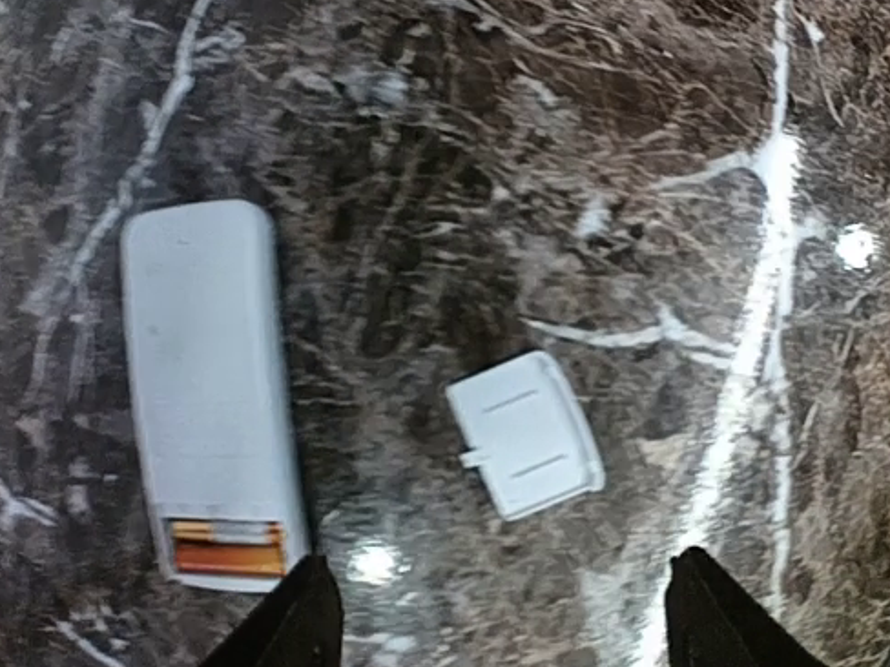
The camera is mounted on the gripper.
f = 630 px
depth at the small white battery cover at (518, 414) (m) ... 0.194
L/R offset to the small white battery cover at (518, 414) (m) ... right: 0.006
